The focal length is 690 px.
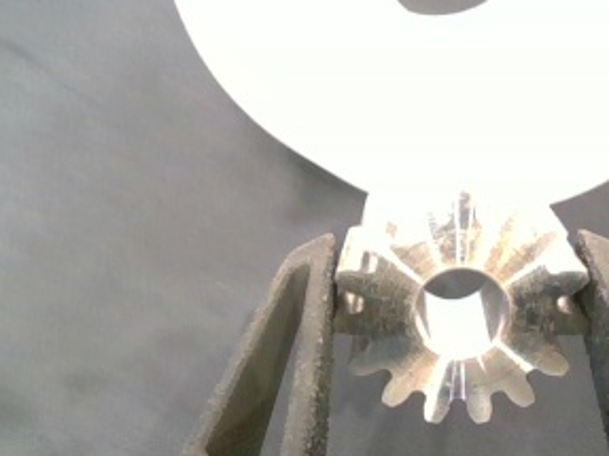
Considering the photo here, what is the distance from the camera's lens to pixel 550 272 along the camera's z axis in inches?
4.06

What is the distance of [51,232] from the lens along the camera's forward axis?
0.205 m

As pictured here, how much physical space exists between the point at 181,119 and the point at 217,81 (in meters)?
0.014

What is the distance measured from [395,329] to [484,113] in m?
0.084

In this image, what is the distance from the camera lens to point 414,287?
107 mm

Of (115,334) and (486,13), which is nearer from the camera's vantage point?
(486,13)

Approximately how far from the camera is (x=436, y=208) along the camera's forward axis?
0.108 meters

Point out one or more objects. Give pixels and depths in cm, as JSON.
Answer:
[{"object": "silver planetary gear", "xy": [457, 323], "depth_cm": 11.2}]

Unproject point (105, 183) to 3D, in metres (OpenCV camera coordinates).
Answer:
(-0.054, -0.012, 0.200)

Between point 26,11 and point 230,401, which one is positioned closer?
point 230,401

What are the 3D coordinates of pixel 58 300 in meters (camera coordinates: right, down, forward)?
(-0.070, 0.021, 0.208)

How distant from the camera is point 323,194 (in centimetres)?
18.9

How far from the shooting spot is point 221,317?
19.9cm

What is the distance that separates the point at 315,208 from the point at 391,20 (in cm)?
5.2

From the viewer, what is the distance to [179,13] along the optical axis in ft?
0.624

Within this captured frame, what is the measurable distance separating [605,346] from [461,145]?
89 millimetres

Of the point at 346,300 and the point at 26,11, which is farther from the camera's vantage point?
the point at 26,11

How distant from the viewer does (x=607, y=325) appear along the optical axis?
0.093 m
